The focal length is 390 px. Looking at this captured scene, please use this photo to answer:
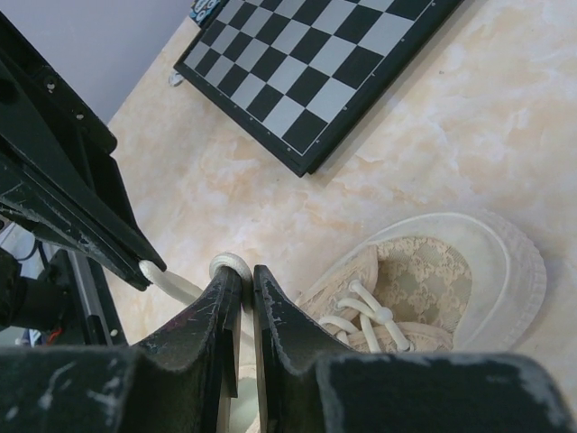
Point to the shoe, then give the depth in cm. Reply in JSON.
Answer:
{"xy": [450, 275], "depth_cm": 22.2}

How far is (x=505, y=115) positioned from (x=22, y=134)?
292 millimetres

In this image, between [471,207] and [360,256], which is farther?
[471,207]

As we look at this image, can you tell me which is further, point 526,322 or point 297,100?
point 297,100

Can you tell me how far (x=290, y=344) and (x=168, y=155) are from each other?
46.6 centimetres

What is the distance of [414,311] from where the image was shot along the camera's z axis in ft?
0.771

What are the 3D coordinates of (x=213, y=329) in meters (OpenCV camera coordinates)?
(-0.017, 0.025, 0.085)

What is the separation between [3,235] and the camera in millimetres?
707

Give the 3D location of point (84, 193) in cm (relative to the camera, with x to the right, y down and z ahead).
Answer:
(-7.2, -0.8, 13.1)

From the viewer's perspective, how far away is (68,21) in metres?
0.577

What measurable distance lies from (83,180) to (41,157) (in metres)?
0.020

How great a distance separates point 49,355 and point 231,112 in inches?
16.26

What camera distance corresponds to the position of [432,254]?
8.99 inches

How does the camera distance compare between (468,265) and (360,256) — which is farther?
(360,256)

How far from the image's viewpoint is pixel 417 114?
12.67 inches

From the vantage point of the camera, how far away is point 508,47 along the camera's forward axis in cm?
30.1

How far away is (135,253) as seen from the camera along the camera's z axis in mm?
135

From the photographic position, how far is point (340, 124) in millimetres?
335
